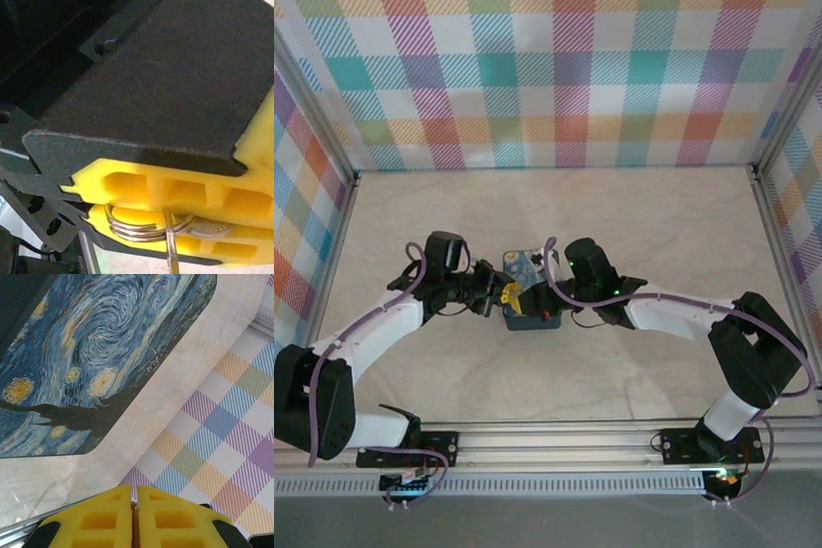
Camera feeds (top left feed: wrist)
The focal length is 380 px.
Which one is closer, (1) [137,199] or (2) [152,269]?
(1) [137,199]

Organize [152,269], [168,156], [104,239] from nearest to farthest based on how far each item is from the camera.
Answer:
[168,156] < [104,239] < [152,269]

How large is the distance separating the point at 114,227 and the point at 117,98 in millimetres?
33

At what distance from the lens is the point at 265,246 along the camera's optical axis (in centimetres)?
8.3

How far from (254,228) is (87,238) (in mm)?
374

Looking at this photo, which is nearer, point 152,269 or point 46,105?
point 46,105

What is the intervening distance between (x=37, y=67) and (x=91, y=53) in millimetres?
12

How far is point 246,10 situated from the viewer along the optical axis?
0.262 ft

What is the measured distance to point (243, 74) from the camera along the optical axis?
69mm

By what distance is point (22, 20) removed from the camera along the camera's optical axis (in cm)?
8.2

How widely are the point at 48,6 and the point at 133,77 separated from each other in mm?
30

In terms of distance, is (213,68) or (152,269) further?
(152,269)

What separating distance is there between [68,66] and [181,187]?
38mm

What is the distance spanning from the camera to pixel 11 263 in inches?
13.78

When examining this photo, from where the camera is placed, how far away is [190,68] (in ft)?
0.234

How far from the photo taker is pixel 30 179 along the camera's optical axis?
0.264ft

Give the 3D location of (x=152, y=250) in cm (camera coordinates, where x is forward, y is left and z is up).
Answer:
(9.9, -0.4, -3.1)

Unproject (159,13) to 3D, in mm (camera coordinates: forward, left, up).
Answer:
(81, -5, 26)

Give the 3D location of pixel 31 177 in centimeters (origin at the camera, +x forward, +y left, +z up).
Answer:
(7.9, 2.2, -0.8)

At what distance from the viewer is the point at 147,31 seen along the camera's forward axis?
0.078 metres

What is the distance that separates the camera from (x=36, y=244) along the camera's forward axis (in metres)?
0.534

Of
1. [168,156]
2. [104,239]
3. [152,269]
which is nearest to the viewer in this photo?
[168,156]
